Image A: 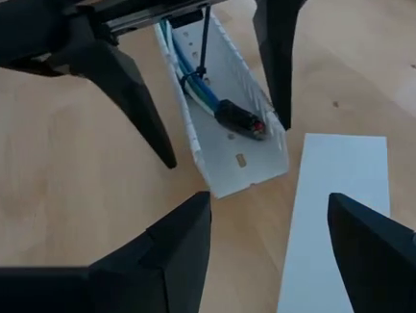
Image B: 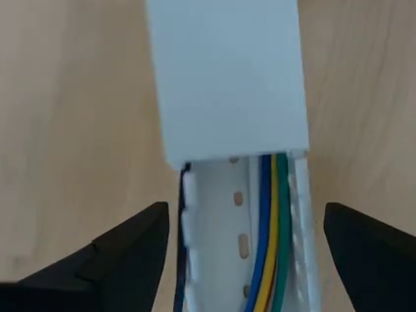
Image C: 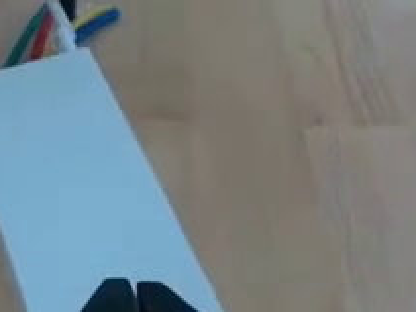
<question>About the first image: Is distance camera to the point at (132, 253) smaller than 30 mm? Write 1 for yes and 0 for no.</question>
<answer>0</answer>
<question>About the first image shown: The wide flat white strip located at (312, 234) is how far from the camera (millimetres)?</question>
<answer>176 mm</answer>
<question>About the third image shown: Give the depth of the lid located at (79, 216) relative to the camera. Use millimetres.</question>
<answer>180 mm</answer>
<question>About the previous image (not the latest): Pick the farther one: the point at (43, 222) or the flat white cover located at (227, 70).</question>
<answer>The point at (43, 222)</answer>
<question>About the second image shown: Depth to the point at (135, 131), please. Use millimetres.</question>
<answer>157 mm</answer>
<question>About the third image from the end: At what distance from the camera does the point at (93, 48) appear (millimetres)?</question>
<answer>161 mm</answer>
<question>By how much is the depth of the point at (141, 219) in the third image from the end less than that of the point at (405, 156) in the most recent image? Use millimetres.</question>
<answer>71 mm</answer>
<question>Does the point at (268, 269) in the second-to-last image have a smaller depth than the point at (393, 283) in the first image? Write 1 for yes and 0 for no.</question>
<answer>0</answer>
